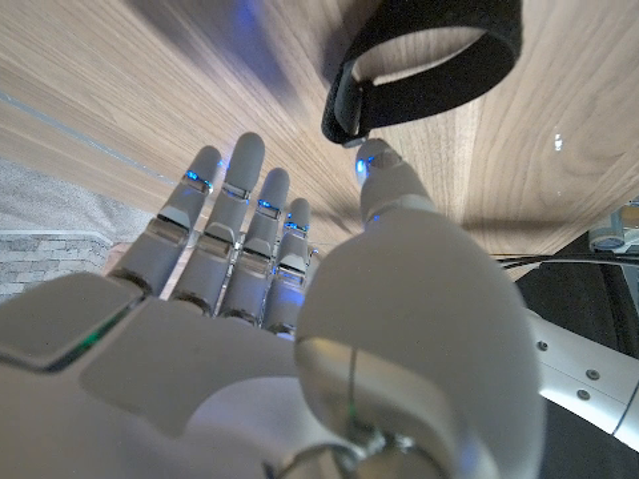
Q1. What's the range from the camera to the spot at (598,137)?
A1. Approx. 18.2 centimeters.

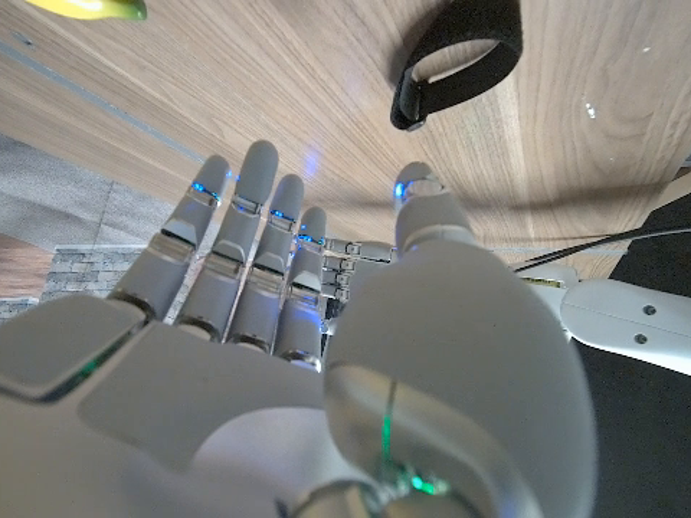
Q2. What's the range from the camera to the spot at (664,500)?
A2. Approx. 133.0 centimeters.

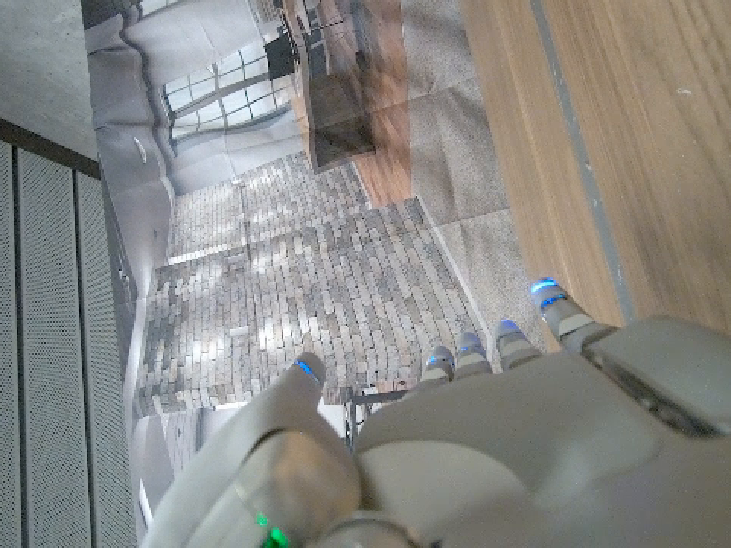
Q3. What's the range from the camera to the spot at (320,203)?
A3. Approx. 63.4 centimeters.

